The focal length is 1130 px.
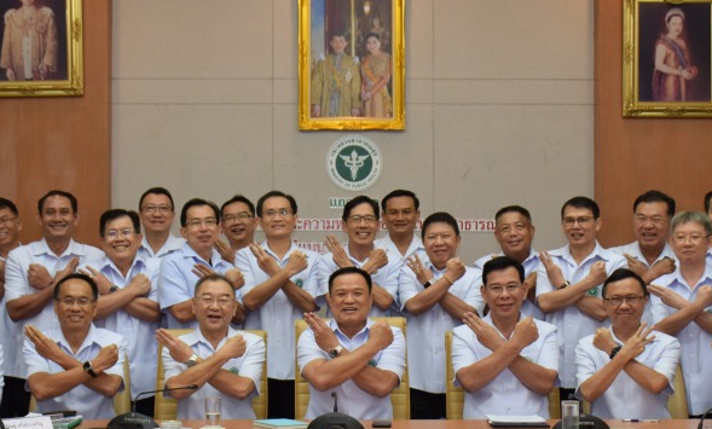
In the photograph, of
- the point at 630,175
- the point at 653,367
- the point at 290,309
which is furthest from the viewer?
the point at 630,175

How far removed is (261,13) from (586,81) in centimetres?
207

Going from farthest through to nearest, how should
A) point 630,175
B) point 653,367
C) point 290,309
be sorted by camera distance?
point 630,175 → point 290,309 → point 653,367

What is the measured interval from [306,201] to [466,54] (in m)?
1.35

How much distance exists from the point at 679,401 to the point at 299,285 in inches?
70.8

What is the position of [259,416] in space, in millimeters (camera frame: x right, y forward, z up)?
(-395, 4647, -824)

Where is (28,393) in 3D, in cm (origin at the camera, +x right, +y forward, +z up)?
(-155, 537, -84)

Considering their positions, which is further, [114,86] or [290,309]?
[114,86]

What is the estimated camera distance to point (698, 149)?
6.91 m

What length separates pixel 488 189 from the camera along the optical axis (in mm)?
7055

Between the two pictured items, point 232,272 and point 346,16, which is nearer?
point 232,272

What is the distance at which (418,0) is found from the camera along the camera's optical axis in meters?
7.03

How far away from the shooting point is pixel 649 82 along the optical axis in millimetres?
6902

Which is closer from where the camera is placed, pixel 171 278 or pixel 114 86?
pixel 171 278

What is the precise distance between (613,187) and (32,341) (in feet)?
12.4

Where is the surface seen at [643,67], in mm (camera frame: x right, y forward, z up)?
(1757, 6912, 901)

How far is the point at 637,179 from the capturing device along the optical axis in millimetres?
6899

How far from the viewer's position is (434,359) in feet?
17.1

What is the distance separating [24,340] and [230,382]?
110 cm

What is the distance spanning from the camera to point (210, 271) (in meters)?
5.18

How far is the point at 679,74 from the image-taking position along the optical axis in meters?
6.92

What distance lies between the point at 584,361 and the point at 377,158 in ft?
9.18

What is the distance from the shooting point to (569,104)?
23.1 ft
